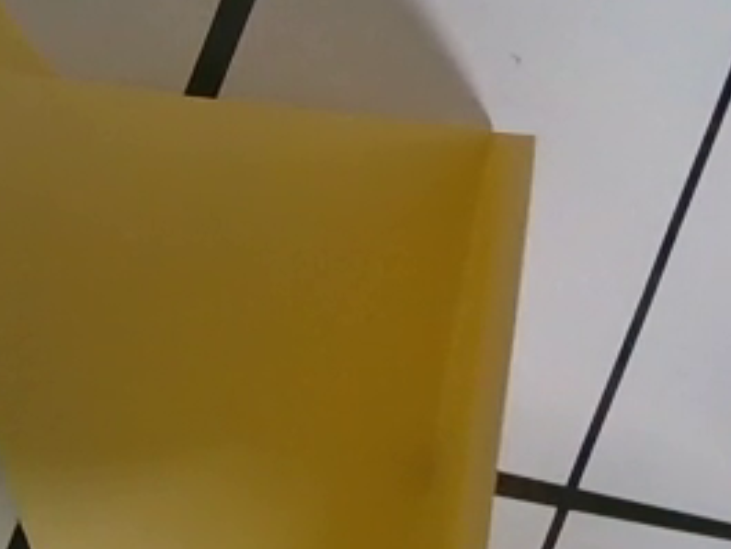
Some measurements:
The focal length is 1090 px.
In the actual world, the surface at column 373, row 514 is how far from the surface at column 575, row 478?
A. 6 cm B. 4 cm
A.

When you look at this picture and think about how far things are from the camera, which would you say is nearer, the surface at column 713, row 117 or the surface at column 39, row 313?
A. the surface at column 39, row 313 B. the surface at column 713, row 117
A.

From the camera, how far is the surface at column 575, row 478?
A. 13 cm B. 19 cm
B.

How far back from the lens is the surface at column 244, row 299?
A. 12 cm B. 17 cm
A.

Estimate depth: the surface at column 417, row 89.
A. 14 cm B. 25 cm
A.

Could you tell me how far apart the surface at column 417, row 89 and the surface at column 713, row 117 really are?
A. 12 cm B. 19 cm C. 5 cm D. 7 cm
D.

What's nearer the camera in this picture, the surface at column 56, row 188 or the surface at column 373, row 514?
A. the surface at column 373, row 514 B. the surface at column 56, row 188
B.

